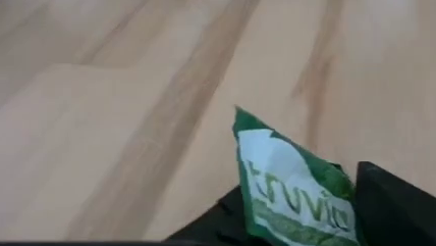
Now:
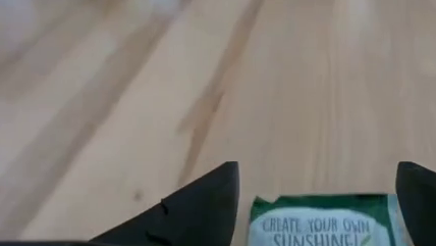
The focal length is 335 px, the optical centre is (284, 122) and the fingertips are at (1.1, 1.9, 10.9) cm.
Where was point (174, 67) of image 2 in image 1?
[274, 36]
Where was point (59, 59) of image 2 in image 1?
[153, 32]
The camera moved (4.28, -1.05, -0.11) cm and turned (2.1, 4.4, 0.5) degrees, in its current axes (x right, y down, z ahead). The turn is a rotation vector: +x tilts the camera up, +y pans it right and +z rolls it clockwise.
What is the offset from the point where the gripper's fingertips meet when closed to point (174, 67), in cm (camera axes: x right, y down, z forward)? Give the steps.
Same point in image 1: (274, 36)
Lens distortion: small
Corrected for the turn = (274, 36) rotated by (-2.1, -4.4, -0.5) degrees = (248, 49)
Shift in x = 248 - 174 = 74 px
Pixels from centre = 248 - 284 = -36 px
Depth = (focal length · move right - pixels from centre · move ahead) / shift = (335 · 4.28 - (-36) · (-0.11)) / 74 = (1433.8 - 3.96) / 74 = 1429.84 / 74 = 19.3 cm
Right of the camera = (x - centre x) · depth / focal length = (174 - 284) · 19.3 / 335 = -6.3 cm
Down from the camera = (y - centre y) · depth / focal length = (67 - 122) · 19.3 / 335 = -3.2 cm
Offset = (right, down, depth) - fingertips = (-6.3, -3.2, 19.3) - (1.1, 1.9, 10.9) = (-7.4, -5.1, 8.4) cm
Would the fingertips close on that exact spot? no
